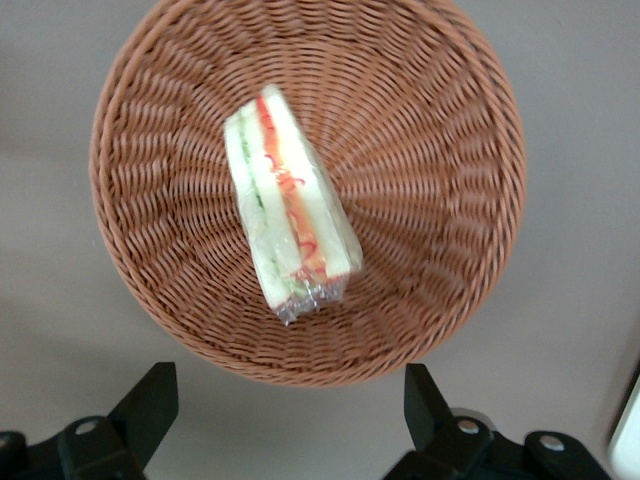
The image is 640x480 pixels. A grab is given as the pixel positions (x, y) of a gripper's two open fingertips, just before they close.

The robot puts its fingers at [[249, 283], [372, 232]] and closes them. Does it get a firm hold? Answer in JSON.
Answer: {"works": true}

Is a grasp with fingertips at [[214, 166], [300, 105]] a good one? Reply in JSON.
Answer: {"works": false, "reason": "off_balance"}

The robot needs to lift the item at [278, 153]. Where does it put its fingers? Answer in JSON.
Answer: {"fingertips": [[223, 234], [348, 163]]}

